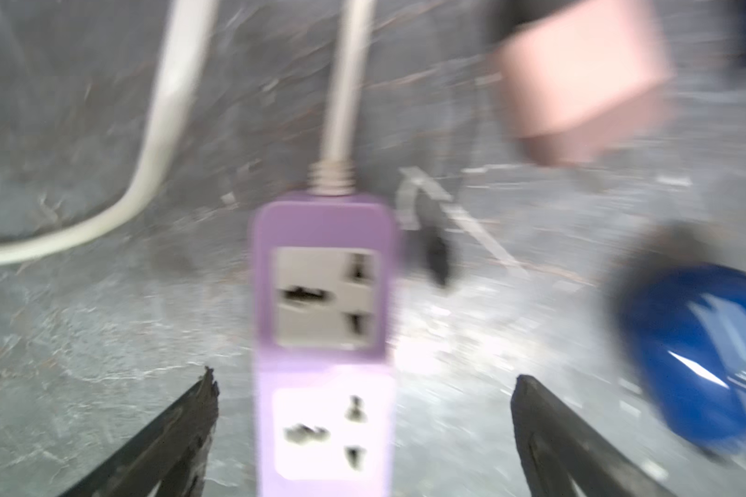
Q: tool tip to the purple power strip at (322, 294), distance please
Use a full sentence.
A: The distance separating the purple power strip at (322, 294) from the fingertips is 34 mm.
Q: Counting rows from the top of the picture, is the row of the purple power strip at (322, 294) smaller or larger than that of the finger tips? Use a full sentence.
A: The row number is smaller for the purple power strip at (322, 294).
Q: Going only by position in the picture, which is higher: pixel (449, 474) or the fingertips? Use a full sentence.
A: The fingertips are higher in the picture.
